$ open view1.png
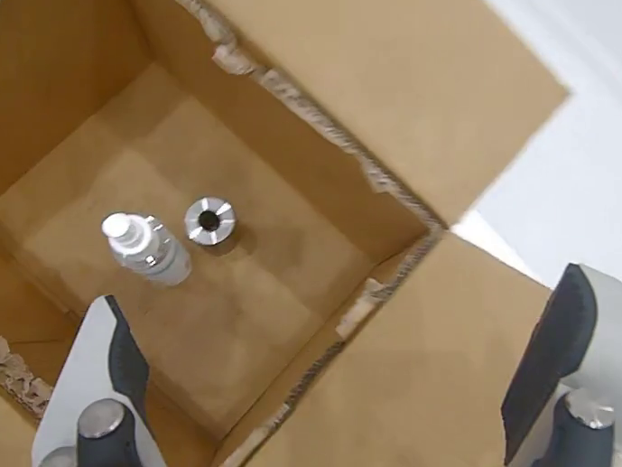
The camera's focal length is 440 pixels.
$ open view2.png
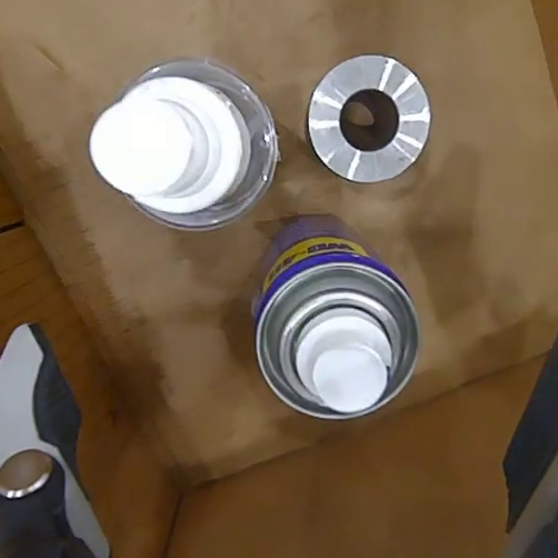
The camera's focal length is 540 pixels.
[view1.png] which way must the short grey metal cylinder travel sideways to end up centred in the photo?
Right.

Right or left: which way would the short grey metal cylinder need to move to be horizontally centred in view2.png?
Left.

